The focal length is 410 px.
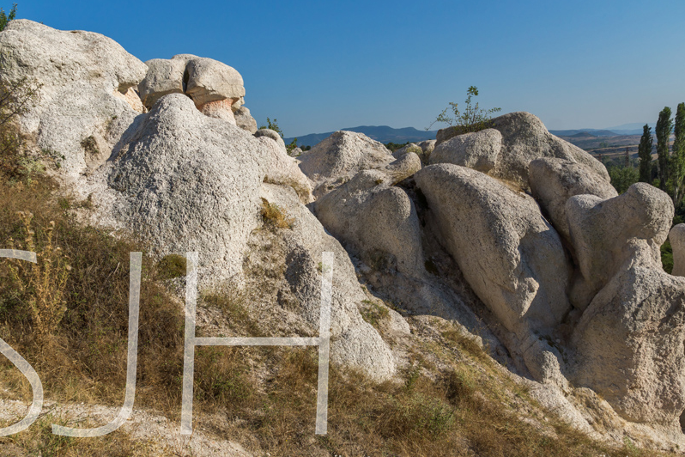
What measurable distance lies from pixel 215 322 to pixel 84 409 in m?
1.86

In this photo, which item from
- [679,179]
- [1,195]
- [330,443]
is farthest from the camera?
[679,179]

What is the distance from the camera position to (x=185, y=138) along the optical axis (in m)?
7.04

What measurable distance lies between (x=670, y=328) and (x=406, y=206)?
534 centimetres

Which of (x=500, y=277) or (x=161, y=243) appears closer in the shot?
(x=161, y=243)

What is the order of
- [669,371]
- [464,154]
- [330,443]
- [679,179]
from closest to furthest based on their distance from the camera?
[330,443], [669,371], [464,154], [679,179]

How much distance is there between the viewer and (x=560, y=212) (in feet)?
31.0

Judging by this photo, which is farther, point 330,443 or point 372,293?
point 372,293

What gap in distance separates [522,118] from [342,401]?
10.2 m

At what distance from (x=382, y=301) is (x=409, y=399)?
2.41m

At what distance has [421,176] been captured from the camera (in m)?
9.27

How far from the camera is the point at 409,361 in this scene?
6511mm

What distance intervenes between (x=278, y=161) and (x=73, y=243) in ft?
16.4

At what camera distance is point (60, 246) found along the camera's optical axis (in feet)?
17.6

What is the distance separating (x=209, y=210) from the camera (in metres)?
6.35

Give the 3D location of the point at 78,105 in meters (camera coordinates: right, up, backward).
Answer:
(-5.28, 2.46, -8.15)

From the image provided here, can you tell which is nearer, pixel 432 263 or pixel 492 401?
pixel 492 401

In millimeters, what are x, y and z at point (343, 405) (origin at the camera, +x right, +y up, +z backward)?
(13, -2229, -5108)

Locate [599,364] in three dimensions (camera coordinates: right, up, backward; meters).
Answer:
(4.82, -2.56, -7.69)

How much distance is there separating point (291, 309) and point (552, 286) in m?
5.49

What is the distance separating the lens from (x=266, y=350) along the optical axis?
550 cm

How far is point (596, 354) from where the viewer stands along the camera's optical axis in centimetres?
775

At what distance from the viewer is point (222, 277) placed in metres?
6.17
